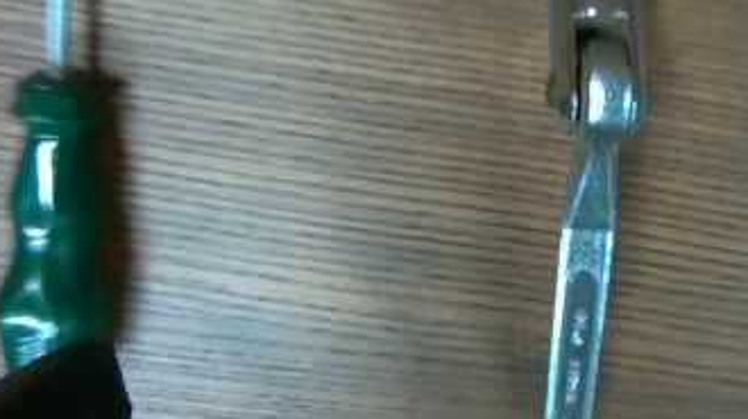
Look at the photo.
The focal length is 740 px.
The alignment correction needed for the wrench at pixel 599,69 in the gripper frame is 0.8 inches to the right and 1.0 inches up.
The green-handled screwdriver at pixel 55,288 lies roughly 3.8 inches from the fingertips.
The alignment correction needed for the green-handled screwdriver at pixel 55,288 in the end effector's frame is 3.3 inches to the left and 0.9 inches down.
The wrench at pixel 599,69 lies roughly 2.0 inches from the fingertips.
